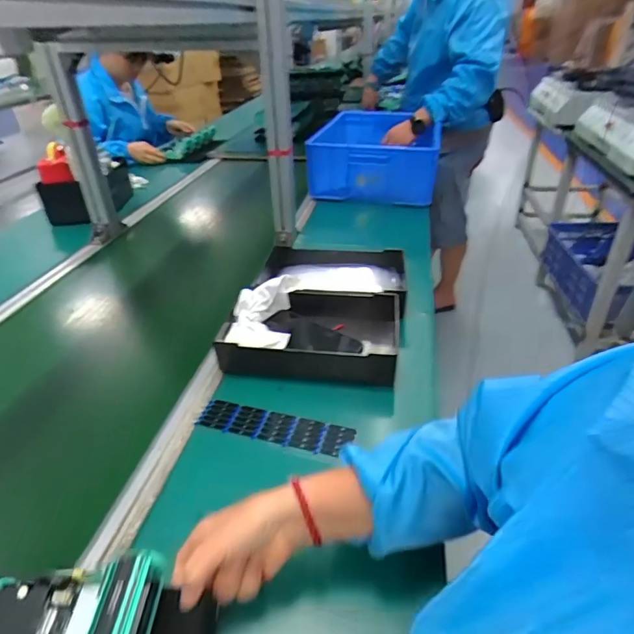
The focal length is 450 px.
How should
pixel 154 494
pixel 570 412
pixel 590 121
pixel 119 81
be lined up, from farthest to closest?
1. pixel 590 121
2. pixel 119 81
3. pixel 154 494
4. pixel 570 412

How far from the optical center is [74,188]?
3.813 feet

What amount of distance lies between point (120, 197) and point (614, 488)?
1498 millimetres

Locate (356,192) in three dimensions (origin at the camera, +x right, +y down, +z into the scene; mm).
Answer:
(106, -329, 1197)

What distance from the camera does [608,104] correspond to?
81.81 inches

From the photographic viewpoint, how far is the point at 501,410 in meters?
0.33

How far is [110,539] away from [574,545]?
1.402 ft

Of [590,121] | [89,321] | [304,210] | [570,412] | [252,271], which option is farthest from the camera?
[590,121]

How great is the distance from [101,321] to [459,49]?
1.36m

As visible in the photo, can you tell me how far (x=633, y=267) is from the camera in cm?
173.0

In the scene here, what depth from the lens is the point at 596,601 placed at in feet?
0.64

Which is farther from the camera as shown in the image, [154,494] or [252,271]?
[252,271]

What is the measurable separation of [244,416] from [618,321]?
1608mm

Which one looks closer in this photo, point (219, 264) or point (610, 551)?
point (610, 551)

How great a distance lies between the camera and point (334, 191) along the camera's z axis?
1.25 metres

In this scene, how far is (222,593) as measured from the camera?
1.210 feet

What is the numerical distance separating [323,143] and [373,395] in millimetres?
801

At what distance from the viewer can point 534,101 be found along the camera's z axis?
241.5 centimetres

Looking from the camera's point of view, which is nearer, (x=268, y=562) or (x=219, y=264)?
(x=268, y=562)

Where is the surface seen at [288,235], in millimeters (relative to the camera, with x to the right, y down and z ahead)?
(-63, -181, 1002)

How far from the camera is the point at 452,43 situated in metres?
1.44

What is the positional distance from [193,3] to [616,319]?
168.2 centimetres

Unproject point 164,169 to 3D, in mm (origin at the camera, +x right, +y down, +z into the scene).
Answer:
(-576, -557, 1713)
